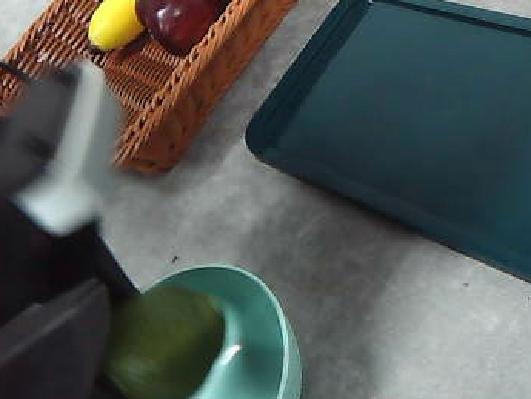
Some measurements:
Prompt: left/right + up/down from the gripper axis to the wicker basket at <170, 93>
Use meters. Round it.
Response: Move 0.13 meters left and 0.07 meters down.

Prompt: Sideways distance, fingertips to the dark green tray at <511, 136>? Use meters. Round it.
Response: Estimate: 0.09 meters right.

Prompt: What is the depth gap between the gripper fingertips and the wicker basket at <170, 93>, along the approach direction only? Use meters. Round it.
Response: Something like 0.33 meters.

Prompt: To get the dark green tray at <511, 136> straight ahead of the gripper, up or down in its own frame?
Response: It's down.

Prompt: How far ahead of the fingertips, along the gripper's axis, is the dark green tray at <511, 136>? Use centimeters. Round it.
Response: Still 28 centimeters.

